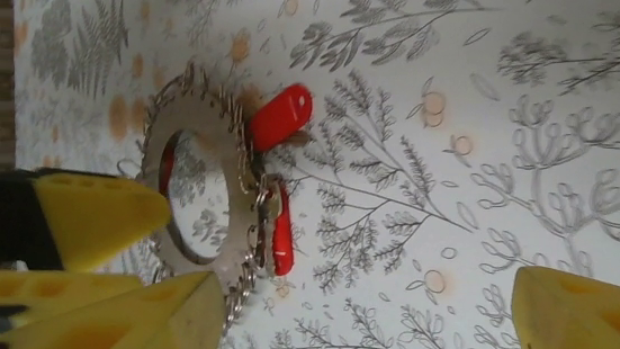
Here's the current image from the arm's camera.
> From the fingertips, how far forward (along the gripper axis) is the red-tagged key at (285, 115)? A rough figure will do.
Approx. 0.13 m.
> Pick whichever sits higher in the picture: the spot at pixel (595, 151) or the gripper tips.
The spot at pixel (595, 151).
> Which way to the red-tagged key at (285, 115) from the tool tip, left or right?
Left.
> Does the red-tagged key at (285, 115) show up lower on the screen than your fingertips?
No.
